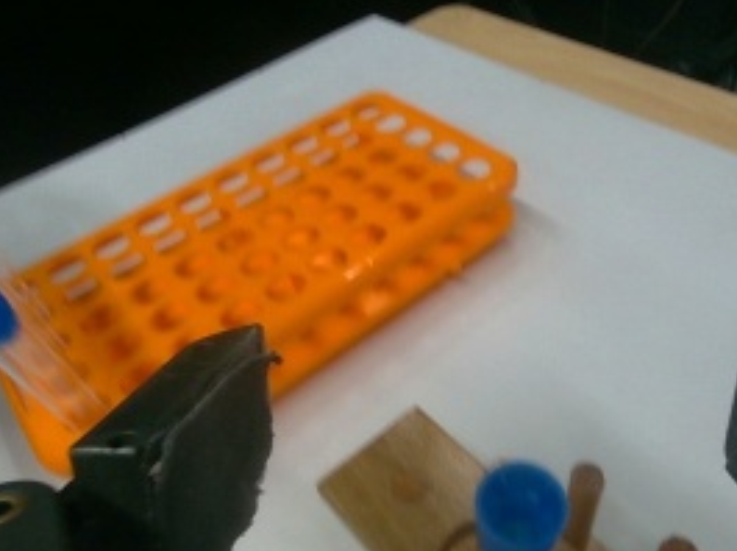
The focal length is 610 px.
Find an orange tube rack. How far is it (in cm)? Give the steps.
Pixel: (268, 260)
Opposite edges: (13, 404), (500, 153)
Span in the image = √((500 − 13)² + (404 − 153)²) = 548 px
Real span ≈ 24.1 cm
Distance from the camera = focal length × real span / span in the image = 610 × 24.1 / 548 = 26.8 cm
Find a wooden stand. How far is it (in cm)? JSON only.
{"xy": [407, 499], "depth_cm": 15.1}
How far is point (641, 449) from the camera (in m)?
0.246
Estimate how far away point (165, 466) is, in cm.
6.4
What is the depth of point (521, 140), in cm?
39.9
